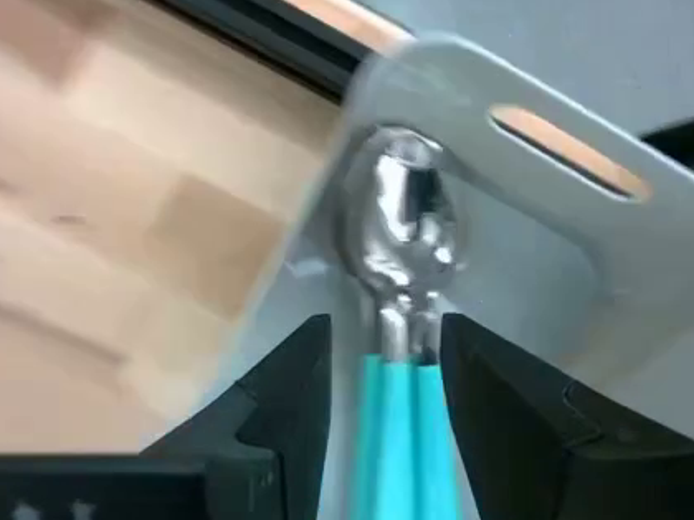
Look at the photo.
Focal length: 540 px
> Under 20cm from the camera, the spot at pixel (311, 397)?
Options: Yes | No
Yes
> How far from the camera would you say the spot at pixel (48, 122) is?
Options: 34.7cm | 20.1cm | 6.7cm | 11.6cm
20.1cm
> Guess how far the spot at pixel (19, 458) is from the lens.
Options: 3.5cm | 5.5cm
3.5cm
> For this image, determine the depth of the spot at pixel (134, 2).
Options: 213.1cm | 44.9cm | 97.9cm | 20.6cm
20.6cm
> Are the camera and the spot at pixel (137, 268) separated by more than 8cm?
Options: No | Yes
Yes
> Quick one: depth of the spot at pixel (382, 248)?
Options: 18.6cm | 36.2cm
18.6cm
> What's the spatial distance between the spot at pixel (382, 248) and the spot at pixel (311, 397)?
Options: 11.8cm | 20.7cm
11.8cm
> Check: the spot at pixel (404, 5) nearer than 52cm to camera?
Options: Yes | No
Yes
